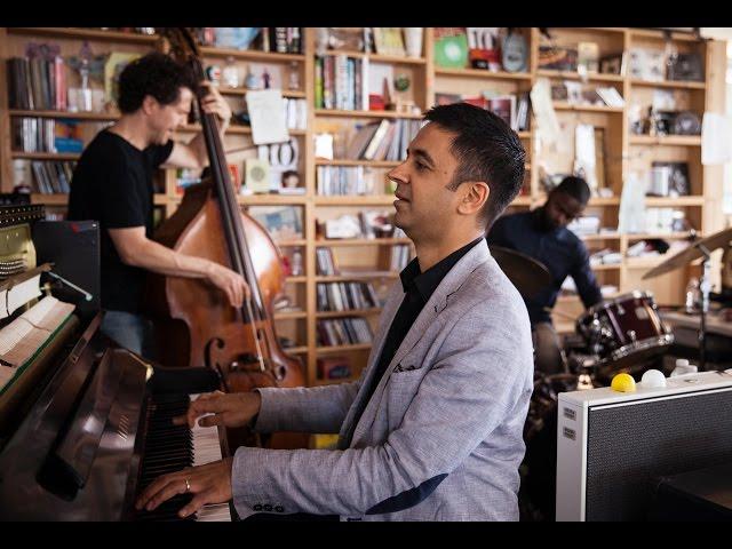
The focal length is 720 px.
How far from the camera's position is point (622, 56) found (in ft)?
17.5

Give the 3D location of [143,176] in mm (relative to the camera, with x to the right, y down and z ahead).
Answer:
(-815, -358, 2621)

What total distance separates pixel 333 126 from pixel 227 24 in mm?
1029

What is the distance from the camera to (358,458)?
3.97ft

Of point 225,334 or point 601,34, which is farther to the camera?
point 601,34

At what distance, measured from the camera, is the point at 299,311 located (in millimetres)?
4590

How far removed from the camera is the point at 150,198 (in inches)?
108

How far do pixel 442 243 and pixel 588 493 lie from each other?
2.00 ft

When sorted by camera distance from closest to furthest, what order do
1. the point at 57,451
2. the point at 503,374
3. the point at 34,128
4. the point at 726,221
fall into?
the point at 57,451
the point at 503,374
the point at 34,128
the point at 726,221

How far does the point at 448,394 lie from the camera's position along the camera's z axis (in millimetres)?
1188

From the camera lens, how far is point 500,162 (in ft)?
4.61

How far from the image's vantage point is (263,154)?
14.8ft

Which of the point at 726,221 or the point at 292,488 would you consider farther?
the point at 726,221

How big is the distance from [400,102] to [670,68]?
2.36 meters

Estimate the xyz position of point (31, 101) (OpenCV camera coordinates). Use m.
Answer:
(-1.81, -0.94, 3.87)

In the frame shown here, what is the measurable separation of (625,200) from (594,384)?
2616 mm

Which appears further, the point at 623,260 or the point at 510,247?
the point at 623,260

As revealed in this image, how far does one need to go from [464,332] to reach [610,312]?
2.36 m

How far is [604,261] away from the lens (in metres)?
5.39

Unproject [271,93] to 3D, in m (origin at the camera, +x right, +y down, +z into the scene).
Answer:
(-0.58, -1.11, 4.36)

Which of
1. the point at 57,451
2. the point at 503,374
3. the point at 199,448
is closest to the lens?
the point at 57,451

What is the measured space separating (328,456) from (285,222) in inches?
138

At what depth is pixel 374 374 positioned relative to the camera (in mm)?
1491
